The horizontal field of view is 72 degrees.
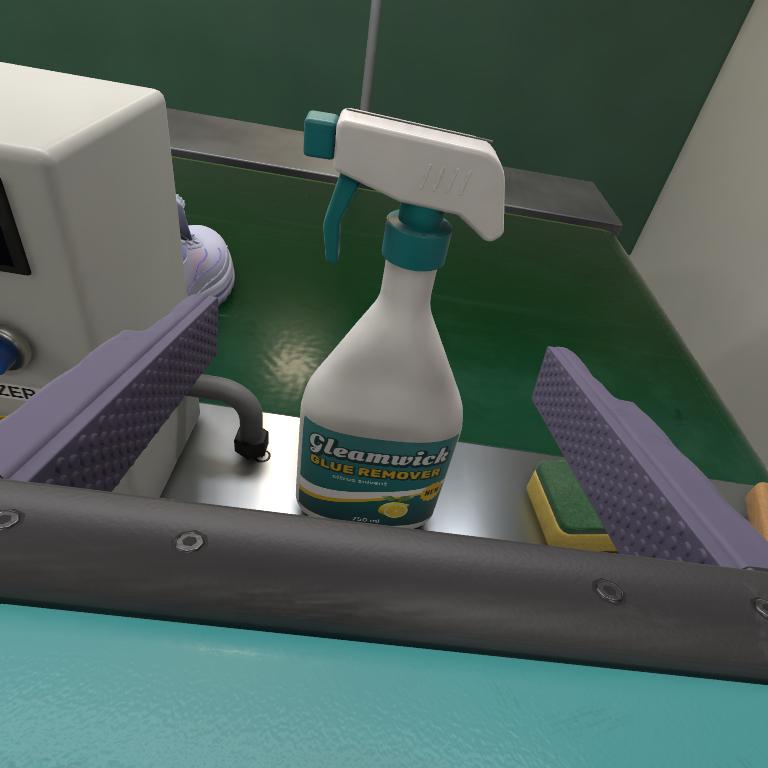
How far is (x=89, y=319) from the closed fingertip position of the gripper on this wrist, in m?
0.145

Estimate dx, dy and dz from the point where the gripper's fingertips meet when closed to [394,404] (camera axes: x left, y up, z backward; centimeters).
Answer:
(-0.7, -2.6, -9.8)

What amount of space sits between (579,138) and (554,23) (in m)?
0.439

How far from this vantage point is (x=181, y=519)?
7.4 cm

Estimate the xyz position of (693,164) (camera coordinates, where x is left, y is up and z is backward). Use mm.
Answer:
(-1240, 879, -2095)

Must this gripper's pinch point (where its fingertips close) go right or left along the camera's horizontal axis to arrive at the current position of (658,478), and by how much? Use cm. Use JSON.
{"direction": "right", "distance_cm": 6.7}

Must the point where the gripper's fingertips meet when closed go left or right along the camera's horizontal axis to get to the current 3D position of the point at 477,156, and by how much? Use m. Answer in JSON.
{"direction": "right", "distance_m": 0.041}

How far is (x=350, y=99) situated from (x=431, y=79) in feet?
1.107

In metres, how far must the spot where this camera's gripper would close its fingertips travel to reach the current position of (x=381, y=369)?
0.086

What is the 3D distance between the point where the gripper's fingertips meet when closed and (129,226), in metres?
0.159

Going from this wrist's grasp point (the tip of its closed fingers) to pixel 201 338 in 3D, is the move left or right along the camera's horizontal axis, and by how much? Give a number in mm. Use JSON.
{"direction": "left", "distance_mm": 63}

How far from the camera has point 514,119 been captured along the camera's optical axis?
7.101ft

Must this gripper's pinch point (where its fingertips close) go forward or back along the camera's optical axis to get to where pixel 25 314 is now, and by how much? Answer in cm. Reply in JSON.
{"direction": "forward", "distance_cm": 3.7}

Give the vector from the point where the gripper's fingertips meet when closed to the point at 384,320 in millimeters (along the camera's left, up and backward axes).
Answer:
(-1, 21, -73)

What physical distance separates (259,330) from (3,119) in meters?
0.345

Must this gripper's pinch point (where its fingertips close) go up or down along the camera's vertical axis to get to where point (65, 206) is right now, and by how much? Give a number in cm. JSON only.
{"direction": "up", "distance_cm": 5.9}

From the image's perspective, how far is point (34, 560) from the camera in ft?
0.209

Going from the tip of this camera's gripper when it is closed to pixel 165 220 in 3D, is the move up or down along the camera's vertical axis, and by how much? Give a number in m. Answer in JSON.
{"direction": "up", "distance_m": 0.084}

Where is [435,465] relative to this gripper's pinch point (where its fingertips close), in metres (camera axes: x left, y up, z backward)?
(-0.034, -0.066, -0.131)

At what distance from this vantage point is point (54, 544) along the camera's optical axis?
0.066 m
